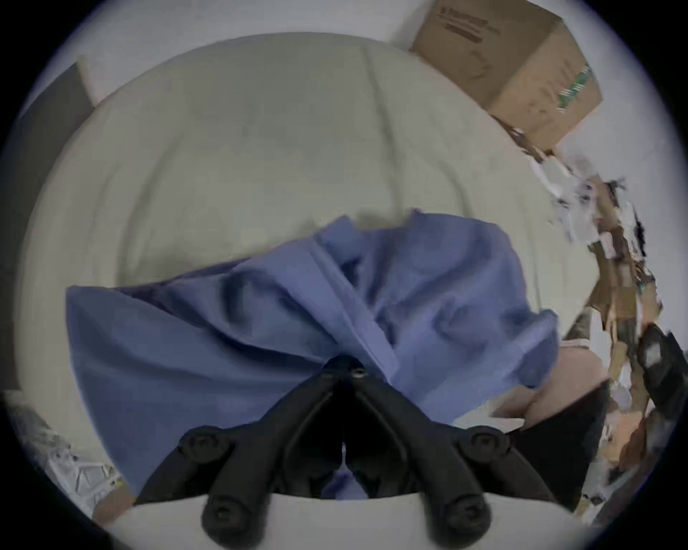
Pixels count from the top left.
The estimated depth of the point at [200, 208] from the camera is 133 mm.
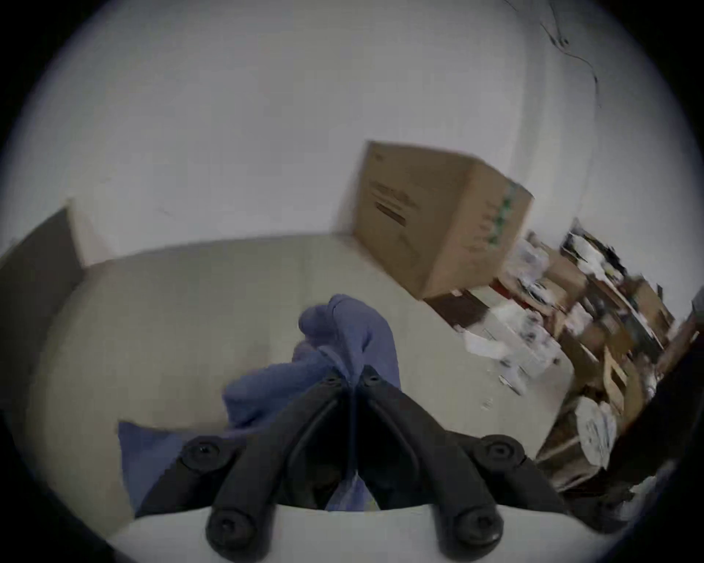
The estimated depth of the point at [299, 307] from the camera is 561 mm.
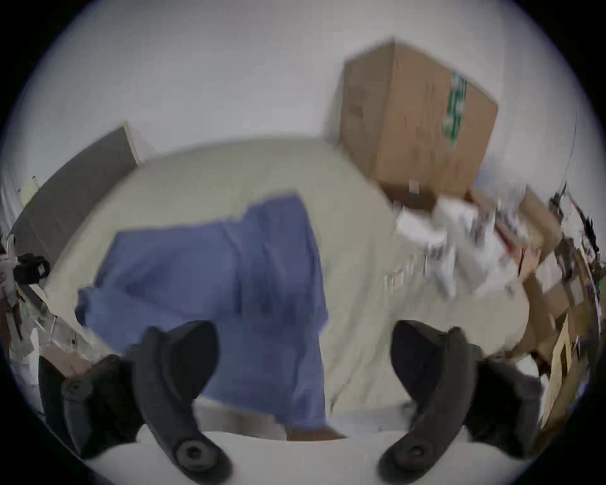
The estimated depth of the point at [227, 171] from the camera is 621 mm.
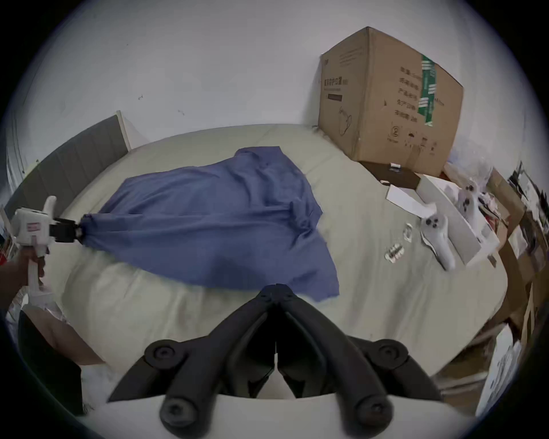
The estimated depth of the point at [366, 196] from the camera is 343 mm.
